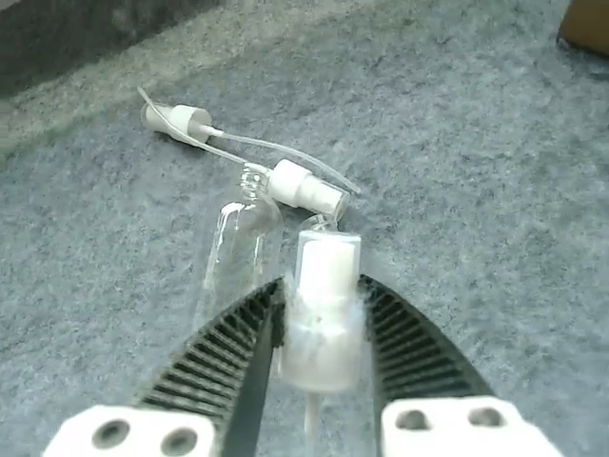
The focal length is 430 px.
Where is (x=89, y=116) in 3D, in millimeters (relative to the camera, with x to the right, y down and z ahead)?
(-148, -76, 298)

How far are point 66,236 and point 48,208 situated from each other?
27mm

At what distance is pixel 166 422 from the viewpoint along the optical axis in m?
0.08

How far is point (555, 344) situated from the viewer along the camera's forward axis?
0.20m

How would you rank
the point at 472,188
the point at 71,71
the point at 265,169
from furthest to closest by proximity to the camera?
1. the point at 71,71
2. the point at 265,169
3. the point at 472,188

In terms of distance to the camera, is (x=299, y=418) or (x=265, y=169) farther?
(x=265, y=169)

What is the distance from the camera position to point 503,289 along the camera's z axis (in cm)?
20.8

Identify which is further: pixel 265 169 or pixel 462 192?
pixel 265 169

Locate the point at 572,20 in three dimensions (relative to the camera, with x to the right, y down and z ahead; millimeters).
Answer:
(142, -109, 227)

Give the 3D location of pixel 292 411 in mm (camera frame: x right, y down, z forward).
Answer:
(-6, 89, 207)

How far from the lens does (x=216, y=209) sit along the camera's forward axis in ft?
0.83

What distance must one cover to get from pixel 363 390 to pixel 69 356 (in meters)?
0.16

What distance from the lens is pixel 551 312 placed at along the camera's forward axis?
0.659 ft

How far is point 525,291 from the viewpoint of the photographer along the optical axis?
0.676 feet

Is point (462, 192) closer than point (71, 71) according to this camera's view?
Yes

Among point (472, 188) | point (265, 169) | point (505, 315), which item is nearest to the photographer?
point (505, 315)

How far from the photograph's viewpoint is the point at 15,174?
29.2cm

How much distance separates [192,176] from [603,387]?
0.776ft

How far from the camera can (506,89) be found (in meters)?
0.24

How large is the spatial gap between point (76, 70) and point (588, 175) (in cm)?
33.7

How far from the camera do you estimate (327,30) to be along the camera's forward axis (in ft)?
0.93

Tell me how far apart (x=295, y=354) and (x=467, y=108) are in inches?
7.35

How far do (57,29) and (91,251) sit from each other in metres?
0.20
